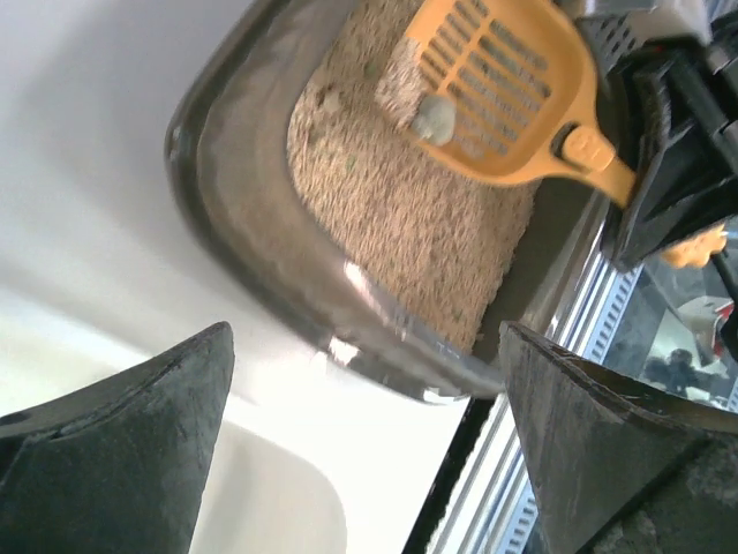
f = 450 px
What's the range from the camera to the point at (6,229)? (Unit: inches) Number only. 8.6
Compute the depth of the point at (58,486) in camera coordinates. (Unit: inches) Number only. 2.6
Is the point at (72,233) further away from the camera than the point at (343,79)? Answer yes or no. No
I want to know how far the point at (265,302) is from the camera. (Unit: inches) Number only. 9.1
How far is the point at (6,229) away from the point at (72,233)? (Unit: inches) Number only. 1.1
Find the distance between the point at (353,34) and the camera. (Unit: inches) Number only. 11.3
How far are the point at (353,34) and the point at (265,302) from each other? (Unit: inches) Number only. 7.2
